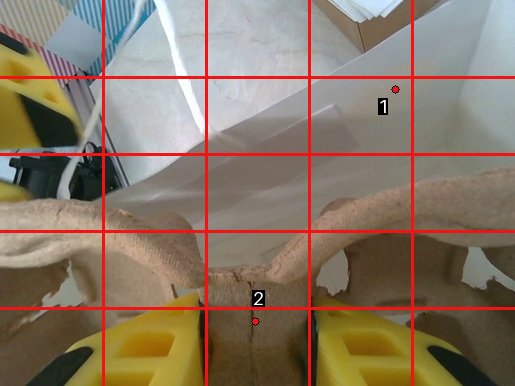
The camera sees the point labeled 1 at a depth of 0.204 m.
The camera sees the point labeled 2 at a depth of 0.073 m.
